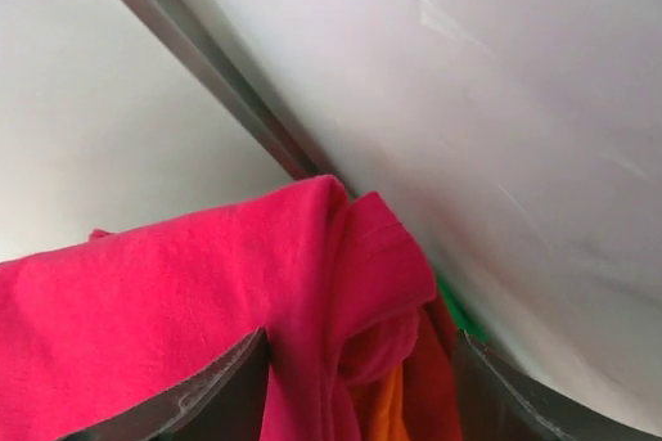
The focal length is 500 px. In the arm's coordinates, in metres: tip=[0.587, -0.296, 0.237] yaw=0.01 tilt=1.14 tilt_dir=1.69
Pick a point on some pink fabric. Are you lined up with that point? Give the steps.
Pink fabric: at (86, 329)
Going straight down, the gripper lands at: (362, 347)
Gap right in the image ≈ -0.102 m
Gap up in the image ≈ 0.010 m
Image right, in the arm's axes = (cos(yaw), sin(yaw)) = (cos(0.01), sin(0.01)) = (1.000, 0.010)
Image up, in the arm's axes = (-sin(yaw), cos(yaw)) = (-0.010, 1.000)
Move = gap right · image right + gap up · image up = -0.102 · (1.000, 0.010) + 0.010 · (-0.010, 1.000) = (-0.102, 0.009) m
New position = tip + move = (0.587, -0.296) + (-0.102, 0.009) = (0.485, -0.287) m
Length of the move = √((-0.102)² + 0.009²) = 0.102 m
Lined up (within 0.02 m)? 0.102 ≥ 0.02, so no
